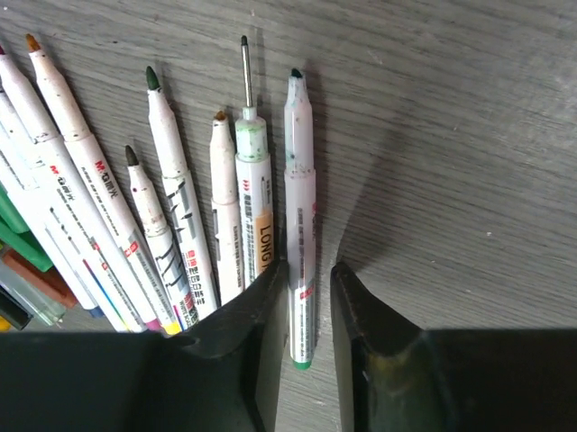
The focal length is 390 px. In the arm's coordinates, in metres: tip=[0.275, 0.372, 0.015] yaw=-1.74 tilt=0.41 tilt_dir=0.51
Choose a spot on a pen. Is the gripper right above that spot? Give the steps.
Pen: pixel (253, 162)
Spot straight below the gripper: (306, 268)
Error right in the picture ≈ -0.014 m
Error up in the picture ≈ 0.046 m
Picture right, in the arm's axes = (cos(yaw), sin(yaw)) = (cos(-1.74), sin(-1.74)) = (-0.168, -0.986)
Picture up, in the arm's axes = (-sin(yaw), cos(yaw)) = (0.986, -0.168)
Move = error right * picture right + error up * picture up = -0.014 * (-0.168, -0.986) + 0.046 * (0.986, -0.168) = (0.048, 0.006) m
New position = tip + move = (0.275, 0.372) + (0.048, 0.006) = (0.323, 0.378) m
Length of the move = sqrt(0.048^2 + 0.006^2) = 0.048 m
Lined up (within 0.02 m)? 0.048 >= 0.02, so no
